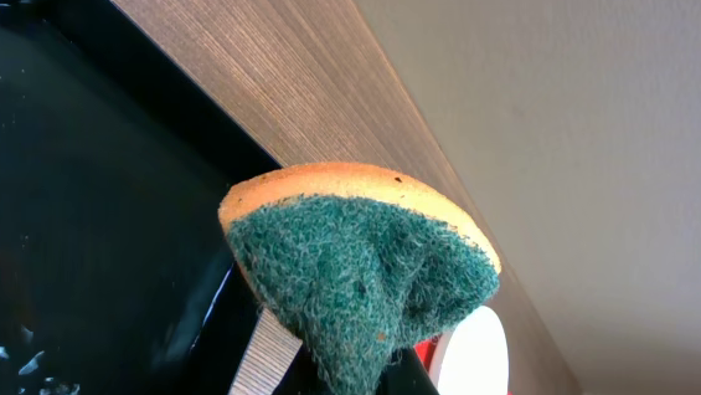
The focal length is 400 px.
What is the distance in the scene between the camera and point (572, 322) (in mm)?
790

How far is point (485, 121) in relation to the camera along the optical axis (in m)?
0.48

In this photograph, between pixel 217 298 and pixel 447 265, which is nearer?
pixel 447 265

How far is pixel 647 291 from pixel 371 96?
1.849ft

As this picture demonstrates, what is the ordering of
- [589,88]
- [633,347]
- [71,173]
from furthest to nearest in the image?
1. [633,347]
2. [589,88]
3. [71,173]

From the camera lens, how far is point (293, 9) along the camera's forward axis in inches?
13.42

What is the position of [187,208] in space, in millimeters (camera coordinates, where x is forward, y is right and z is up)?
(243, -97, -6)

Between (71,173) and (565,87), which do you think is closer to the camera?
(71,173)

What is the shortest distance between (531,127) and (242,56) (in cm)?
33.9

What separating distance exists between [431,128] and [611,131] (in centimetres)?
20.2

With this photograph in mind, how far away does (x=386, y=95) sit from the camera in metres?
0.44

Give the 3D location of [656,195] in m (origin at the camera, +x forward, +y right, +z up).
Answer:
(0.479, 0.374, 0.002)

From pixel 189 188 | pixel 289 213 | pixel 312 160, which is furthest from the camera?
pixel 312 160

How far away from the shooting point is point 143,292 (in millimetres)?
218

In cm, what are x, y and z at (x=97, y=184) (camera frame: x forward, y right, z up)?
(20.6, -12.9, 0.7)

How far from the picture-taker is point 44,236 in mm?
186

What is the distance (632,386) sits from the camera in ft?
3.06

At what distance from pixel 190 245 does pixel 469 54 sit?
13.13 inches

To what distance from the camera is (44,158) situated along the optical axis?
7.45 inches

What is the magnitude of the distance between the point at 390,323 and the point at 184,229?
0.649ft

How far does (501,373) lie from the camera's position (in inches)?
20.51

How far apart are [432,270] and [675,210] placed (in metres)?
0.57
